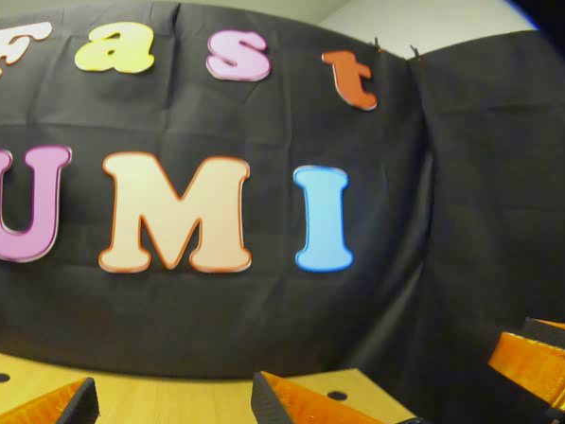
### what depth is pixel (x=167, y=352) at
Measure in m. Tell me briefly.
From the lens, pixel (x=167, y=352) is about 0.604 m away.

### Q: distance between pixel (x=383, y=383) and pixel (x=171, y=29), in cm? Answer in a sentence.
The vector from pixel (x=383, y=383) to pixel (x=171, y=29) has a length of 128.9 cm.

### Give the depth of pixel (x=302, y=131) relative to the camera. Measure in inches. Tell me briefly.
Pixel (x=302, y=131) lies at roughly 30.5 in from the camera.

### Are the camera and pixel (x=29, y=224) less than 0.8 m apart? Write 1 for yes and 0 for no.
1

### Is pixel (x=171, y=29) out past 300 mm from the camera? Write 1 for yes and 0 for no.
1

